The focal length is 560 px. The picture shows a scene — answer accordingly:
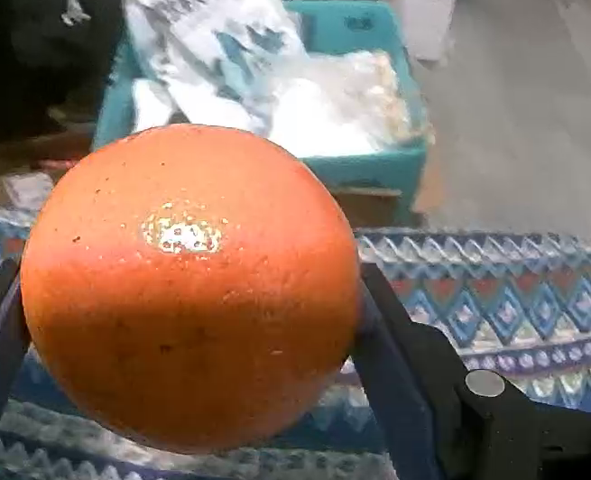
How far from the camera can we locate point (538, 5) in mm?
1397

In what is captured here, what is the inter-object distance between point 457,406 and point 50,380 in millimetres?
385

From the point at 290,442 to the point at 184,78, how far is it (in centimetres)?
40.4

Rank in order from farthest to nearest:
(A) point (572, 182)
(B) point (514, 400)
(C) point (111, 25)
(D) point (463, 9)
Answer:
(D) point (463, 9) > (A) point (572, 182) > (C) point (111, 25) > (B) point (514, 400)

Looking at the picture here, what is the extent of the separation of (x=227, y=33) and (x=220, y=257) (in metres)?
0.557

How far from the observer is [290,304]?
0.089 m

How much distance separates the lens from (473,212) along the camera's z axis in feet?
3.197

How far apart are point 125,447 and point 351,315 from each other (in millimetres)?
331

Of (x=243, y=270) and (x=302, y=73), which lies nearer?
(x=243, y=270)

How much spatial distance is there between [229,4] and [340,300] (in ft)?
1.953

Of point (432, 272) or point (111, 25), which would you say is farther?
point (111, 25)

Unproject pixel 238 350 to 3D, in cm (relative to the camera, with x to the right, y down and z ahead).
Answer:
(-0.8, 1.7, 8.6)

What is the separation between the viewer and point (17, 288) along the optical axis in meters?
0.096

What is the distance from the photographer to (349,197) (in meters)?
0.593

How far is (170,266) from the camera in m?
0.083

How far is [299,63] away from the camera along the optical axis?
1.819 feet

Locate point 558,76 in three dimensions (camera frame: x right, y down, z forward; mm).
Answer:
(659, -358, 1213)

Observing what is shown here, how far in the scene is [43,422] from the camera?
1.214 feet

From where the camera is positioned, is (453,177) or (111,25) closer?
(111,25)

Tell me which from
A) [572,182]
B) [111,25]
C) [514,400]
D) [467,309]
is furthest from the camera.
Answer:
[572,182]

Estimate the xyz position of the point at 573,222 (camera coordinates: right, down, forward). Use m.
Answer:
(0.527, -0.009, 0.962)

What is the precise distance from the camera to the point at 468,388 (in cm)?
8.0
